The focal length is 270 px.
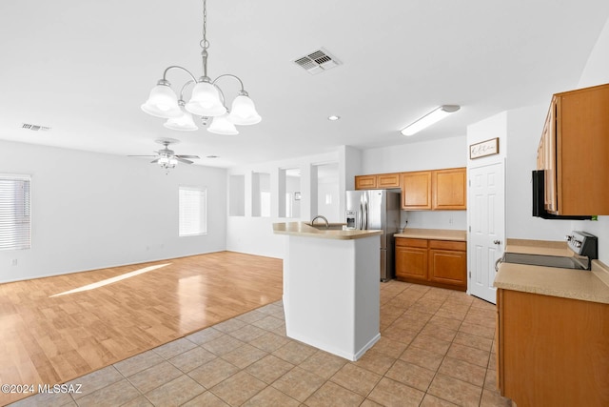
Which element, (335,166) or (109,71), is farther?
(335,166)

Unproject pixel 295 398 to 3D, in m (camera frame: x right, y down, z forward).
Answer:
(-0.07, 1.45, 2.03)

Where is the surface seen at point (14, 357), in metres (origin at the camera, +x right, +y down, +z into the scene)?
(-2.77, 1.47, 2.60)

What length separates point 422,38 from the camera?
211 centimetres

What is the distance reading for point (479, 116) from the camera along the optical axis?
397cm

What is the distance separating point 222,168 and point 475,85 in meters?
7.52

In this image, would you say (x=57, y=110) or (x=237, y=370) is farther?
(x=57, y=110)

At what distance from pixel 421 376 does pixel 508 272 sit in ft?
3.66

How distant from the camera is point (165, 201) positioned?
24.9 ft

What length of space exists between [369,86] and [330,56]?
786mm

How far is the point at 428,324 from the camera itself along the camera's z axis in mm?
3287

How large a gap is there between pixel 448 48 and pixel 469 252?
10.9 feet

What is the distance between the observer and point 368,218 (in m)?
5.35

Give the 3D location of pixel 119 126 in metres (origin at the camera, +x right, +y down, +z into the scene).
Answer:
(-2.95, -1.23, 4.34)

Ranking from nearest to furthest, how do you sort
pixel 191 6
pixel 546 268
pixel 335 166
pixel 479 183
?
1. pixel 191 6
2. pixel 546 268
3. pixel 479 183
4. pixel 335 166

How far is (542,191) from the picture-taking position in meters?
2.14

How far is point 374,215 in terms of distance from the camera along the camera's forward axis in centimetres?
529

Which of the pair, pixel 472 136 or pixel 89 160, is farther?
pixel 89 160

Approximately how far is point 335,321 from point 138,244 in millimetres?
6383

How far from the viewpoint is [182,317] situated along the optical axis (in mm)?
3562

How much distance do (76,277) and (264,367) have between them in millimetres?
5440

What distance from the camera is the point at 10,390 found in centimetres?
215

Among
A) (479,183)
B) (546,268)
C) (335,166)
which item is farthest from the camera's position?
(335,166)
